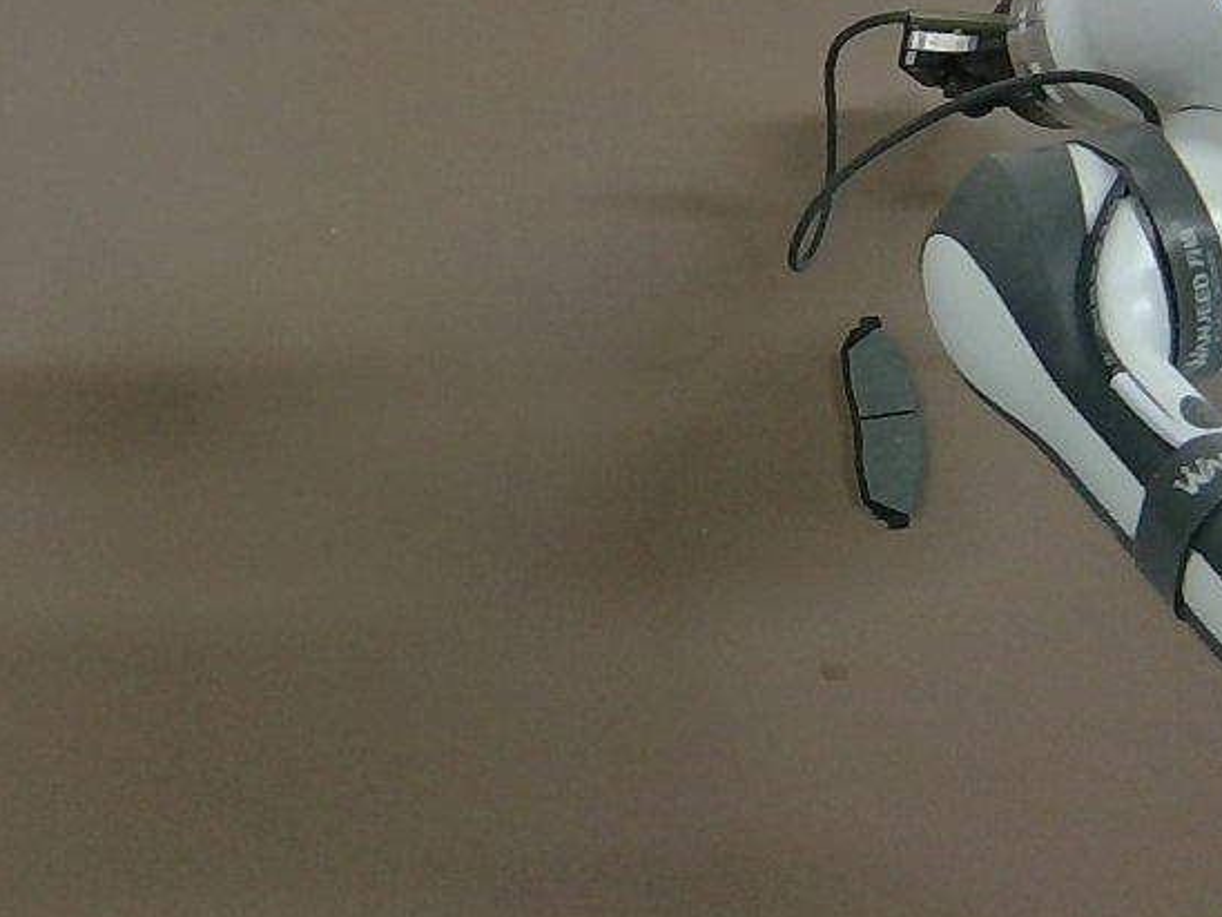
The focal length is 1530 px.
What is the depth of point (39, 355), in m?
0.867
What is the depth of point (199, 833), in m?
0.832
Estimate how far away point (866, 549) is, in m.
0.859
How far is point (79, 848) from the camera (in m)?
0.831
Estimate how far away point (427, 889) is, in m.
0.831
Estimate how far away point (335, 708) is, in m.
0.848
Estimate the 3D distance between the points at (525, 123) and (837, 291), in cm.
20.5
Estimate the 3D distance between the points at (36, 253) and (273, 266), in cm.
13.5
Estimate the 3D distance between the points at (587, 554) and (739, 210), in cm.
21.4
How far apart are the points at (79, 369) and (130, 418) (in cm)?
4.1
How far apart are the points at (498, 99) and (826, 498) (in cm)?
29.6
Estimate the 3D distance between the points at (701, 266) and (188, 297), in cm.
29.5
